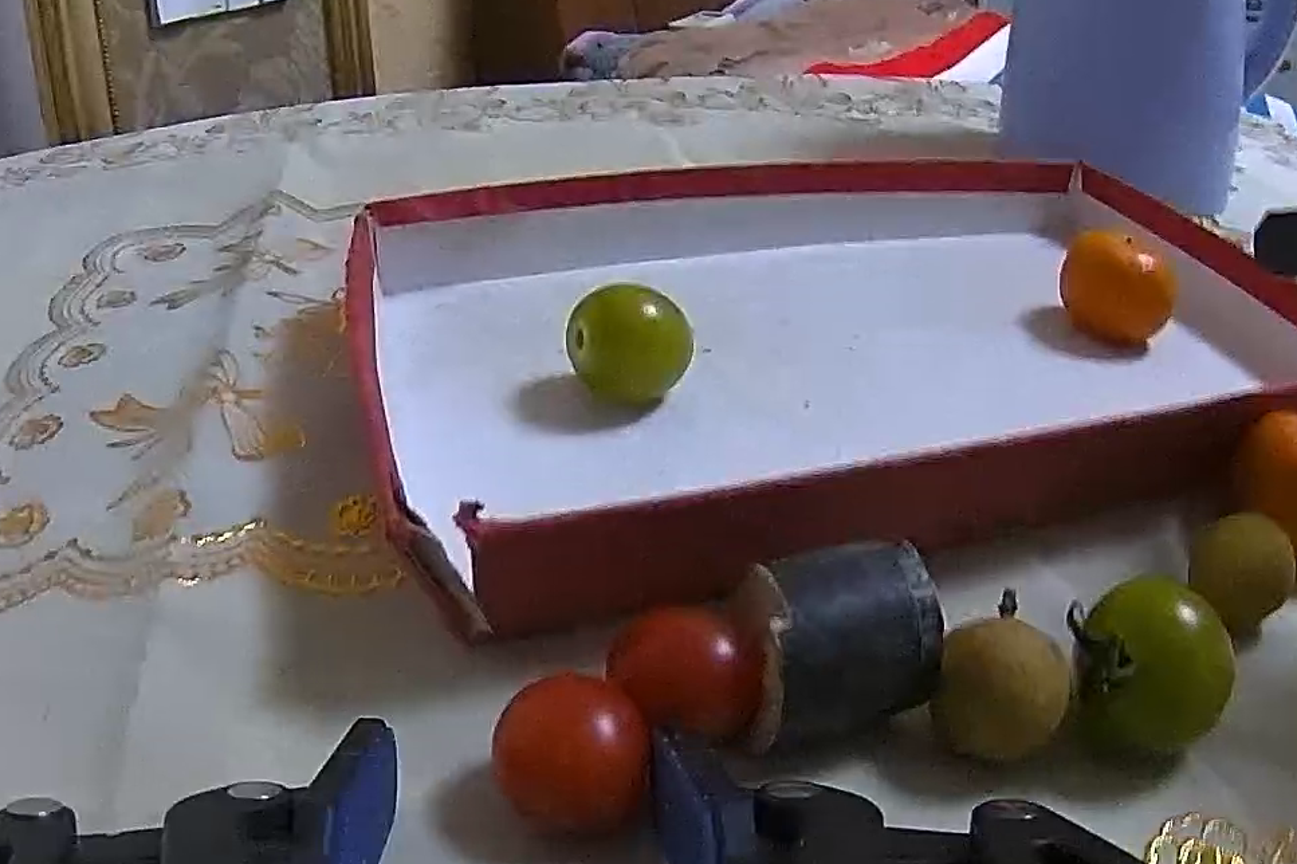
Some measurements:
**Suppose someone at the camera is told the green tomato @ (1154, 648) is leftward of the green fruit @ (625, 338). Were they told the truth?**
No

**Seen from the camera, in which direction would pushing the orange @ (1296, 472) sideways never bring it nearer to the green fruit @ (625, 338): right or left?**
Right

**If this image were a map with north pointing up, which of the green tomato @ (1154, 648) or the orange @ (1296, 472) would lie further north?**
The orange

